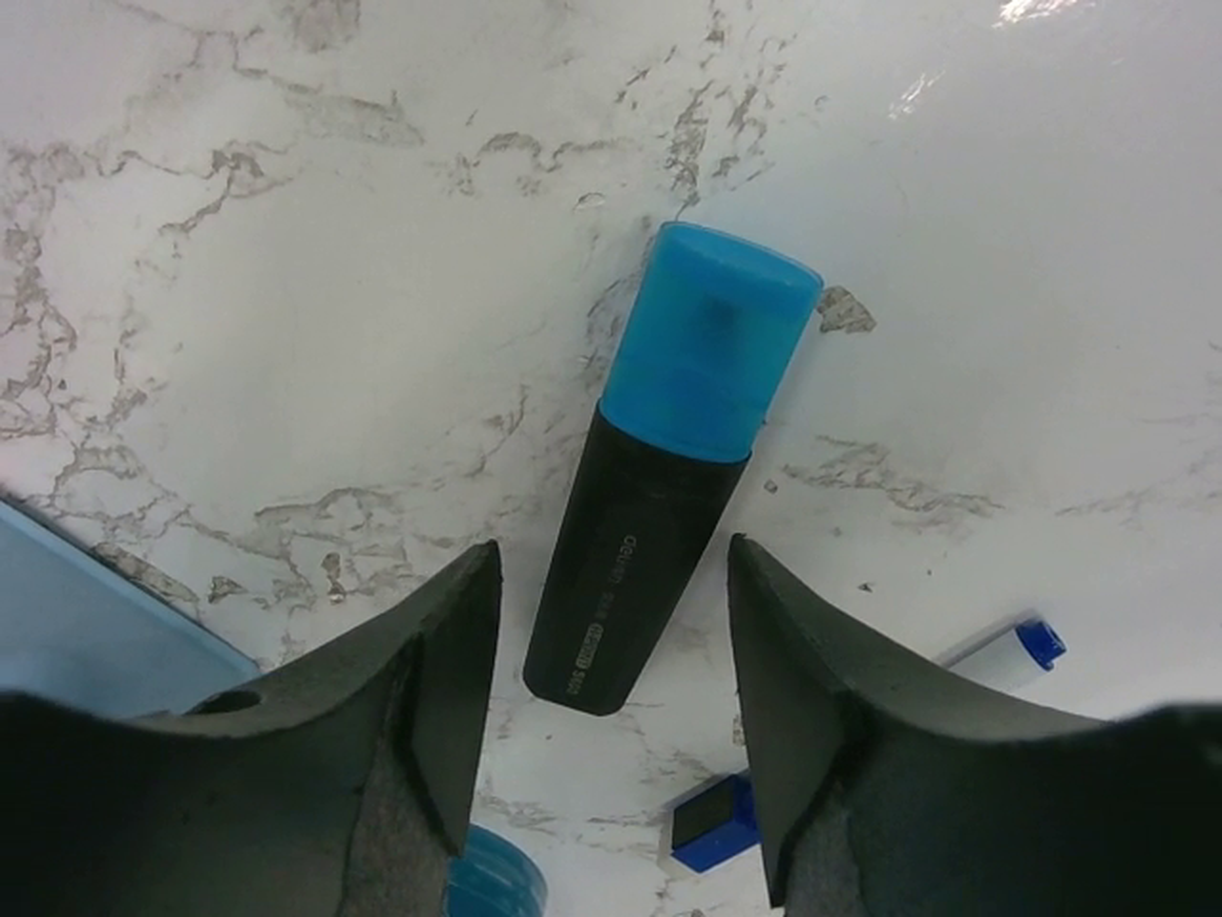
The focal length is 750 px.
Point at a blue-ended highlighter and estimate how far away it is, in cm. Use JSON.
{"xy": [722, 306], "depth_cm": 11.0}
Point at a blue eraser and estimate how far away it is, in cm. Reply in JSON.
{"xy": [715, 826], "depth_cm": 18.0}
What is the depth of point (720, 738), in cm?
18.0
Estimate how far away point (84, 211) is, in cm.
13.1
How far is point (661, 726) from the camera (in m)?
0.181
